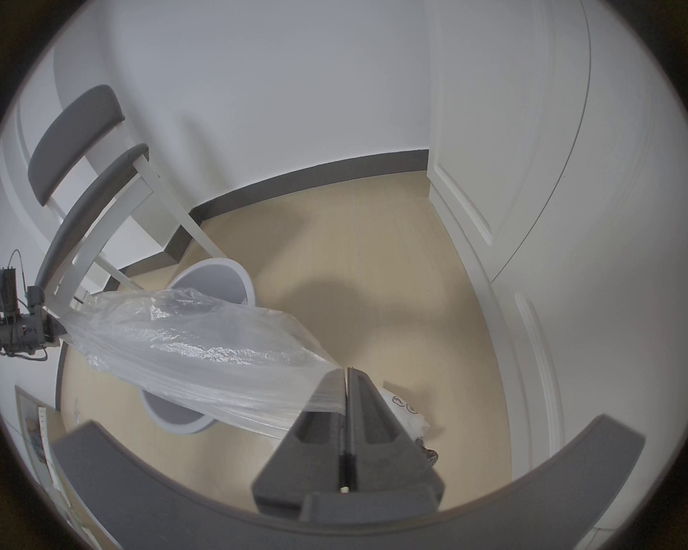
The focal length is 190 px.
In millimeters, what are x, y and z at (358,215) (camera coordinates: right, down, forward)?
(47, -194, 586)

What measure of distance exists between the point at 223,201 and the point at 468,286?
39.97 inches

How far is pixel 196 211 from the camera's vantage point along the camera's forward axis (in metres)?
0.764

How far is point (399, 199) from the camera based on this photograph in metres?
0.599

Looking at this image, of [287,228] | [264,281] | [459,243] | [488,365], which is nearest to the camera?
[488,365]

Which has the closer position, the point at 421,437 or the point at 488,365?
the point at 421,437

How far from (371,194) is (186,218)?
22.73 inches

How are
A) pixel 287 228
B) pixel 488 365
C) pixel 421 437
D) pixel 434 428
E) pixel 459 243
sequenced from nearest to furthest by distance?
pixel 421 437 < pixel 434 428 < pixel 488 365 < pixel 459 243 < pixel 287 228

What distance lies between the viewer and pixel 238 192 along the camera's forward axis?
0.728 meters

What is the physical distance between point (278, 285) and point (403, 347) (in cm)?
34.8

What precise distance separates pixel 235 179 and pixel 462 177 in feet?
2.717

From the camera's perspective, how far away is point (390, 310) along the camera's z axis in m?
0.392

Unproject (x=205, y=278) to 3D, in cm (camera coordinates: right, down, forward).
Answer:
(-21.8, 0.5, 24.9)

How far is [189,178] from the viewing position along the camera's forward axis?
0.625 m

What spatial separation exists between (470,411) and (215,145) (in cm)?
109.6

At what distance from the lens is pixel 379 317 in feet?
1.274

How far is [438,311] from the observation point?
0.370m

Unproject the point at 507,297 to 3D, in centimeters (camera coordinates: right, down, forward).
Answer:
(27.0, 3.6, 24.3)

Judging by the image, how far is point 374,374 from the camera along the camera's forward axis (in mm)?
327

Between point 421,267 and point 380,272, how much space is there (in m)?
0.103

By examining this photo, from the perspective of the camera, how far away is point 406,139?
0.584 meters

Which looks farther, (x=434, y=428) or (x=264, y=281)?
(x=264, y=281)

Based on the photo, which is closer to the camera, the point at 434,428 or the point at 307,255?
the point at 434,428
